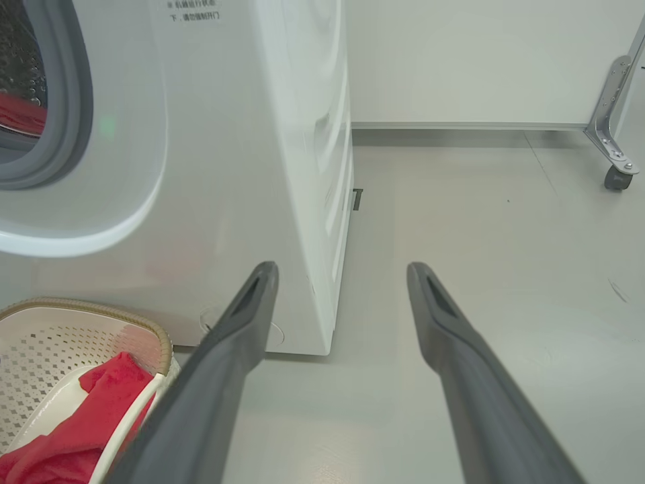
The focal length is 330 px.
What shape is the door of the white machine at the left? Round
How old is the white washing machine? Can't tell from the photo
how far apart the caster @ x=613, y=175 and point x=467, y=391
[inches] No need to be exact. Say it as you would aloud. Thirty-three inches.
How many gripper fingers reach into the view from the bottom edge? Two
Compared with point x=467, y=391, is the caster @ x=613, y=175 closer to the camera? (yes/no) No.
